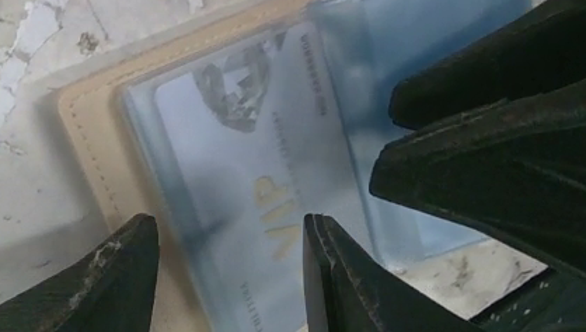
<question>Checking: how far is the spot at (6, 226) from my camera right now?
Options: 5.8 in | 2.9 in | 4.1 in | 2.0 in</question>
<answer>5.8 in</answer>
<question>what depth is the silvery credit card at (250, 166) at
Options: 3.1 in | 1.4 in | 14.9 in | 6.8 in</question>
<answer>6.8 in</answer>
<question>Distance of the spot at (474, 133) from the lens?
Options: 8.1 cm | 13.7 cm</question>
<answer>13.7 cm</answer>
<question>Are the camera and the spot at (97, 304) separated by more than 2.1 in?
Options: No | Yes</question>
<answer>Yes</answer>
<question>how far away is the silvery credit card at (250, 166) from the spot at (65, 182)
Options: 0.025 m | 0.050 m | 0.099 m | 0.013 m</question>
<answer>0.050 m</answer>
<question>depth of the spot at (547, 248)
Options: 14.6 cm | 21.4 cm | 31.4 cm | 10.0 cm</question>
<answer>14.6 cm</answer>
